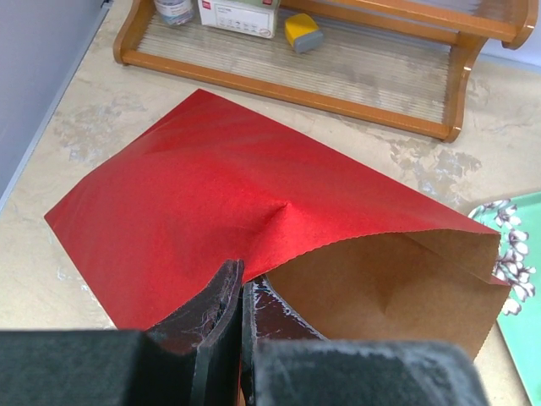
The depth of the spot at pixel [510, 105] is 54.6 centimetres.
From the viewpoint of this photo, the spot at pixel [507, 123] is 53.3 centimetres away.
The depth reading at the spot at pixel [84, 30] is 57.9 centimetres.
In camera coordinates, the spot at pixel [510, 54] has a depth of 57.5 centimetres.
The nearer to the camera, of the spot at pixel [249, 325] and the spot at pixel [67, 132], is the spot at pixel [249, 325].
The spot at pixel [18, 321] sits 41.2 centimetres from the camera.
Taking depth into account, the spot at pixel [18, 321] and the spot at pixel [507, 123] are 69.8 centimetres apart.
